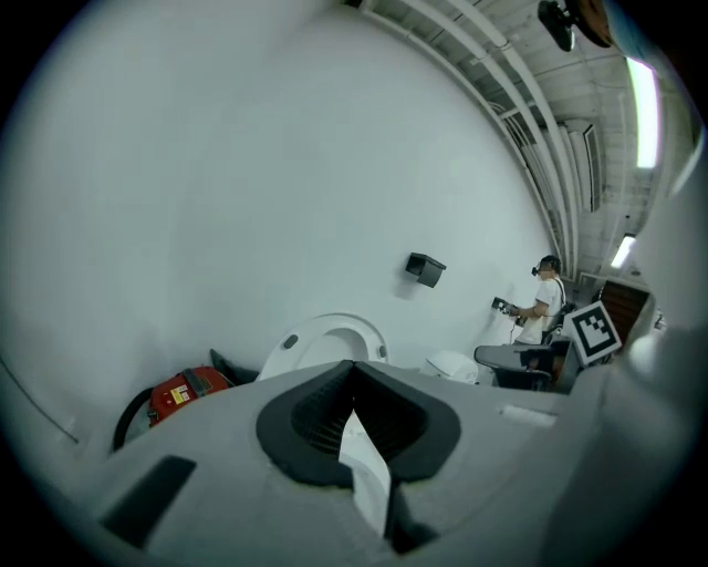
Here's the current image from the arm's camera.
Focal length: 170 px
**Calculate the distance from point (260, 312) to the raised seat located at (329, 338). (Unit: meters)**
About 0.394 m.

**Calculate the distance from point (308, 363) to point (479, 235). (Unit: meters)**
About 1.315 m.

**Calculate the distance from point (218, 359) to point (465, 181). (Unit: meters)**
About 1.661 m.

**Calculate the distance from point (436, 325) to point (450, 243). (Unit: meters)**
About 0.542 m.

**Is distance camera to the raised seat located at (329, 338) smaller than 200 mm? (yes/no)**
No.

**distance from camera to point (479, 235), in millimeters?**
About 1019 mm.

